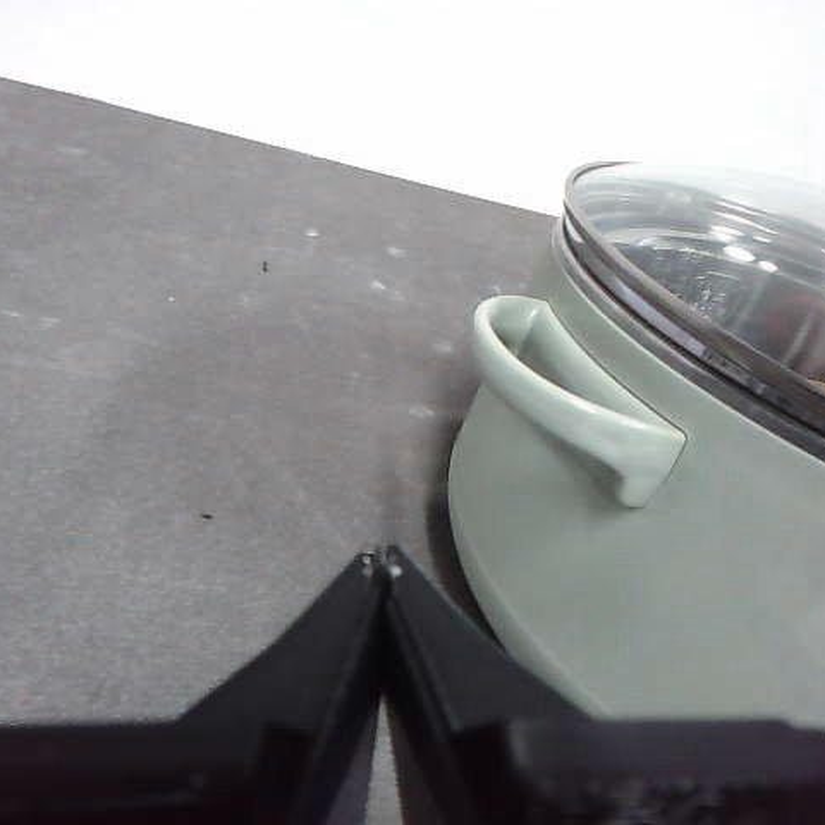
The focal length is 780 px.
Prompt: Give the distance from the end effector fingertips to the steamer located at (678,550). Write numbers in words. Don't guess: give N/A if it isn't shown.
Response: ten centimetres

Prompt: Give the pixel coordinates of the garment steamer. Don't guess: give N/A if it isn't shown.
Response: N/A

